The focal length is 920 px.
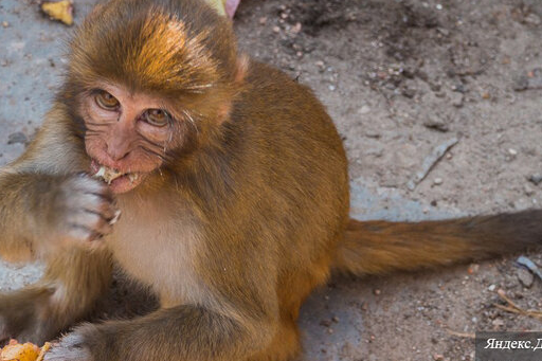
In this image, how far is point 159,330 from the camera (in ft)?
11.0

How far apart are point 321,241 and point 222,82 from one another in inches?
36.1

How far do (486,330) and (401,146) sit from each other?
3.51 feet

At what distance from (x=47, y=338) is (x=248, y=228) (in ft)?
3.96

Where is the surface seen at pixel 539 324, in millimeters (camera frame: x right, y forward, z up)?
(1204, 4249, -646)

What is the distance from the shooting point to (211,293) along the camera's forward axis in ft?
11.1

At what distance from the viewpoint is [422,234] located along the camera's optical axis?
414 cm

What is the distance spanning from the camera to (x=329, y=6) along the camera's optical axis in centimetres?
521

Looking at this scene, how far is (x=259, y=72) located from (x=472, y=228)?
1.35 metres

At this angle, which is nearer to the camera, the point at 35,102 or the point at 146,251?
the point at 146,251

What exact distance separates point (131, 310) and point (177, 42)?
1.69 m

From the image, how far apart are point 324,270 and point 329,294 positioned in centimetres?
46

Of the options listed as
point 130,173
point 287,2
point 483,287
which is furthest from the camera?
point 287,2

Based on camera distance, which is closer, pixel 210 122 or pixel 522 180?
pixel 210 122

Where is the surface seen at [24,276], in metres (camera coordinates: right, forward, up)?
(-1.14, 4.20, -0.45)

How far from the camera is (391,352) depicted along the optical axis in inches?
163

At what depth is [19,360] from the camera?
3266 millimetres

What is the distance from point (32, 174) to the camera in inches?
130

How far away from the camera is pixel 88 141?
9.53 ft

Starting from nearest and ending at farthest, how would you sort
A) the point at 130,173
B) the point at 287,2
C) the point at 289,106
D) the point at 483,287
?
the point at 130,173
the point at 289,106
the point at 483,287
the point at 287,2

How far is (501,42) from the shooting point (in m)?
5.26

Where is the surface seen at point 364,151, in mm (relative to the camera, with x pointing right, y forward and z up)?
(479, 4767, 149)

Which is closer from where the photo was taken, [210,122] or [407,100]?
[210,122]
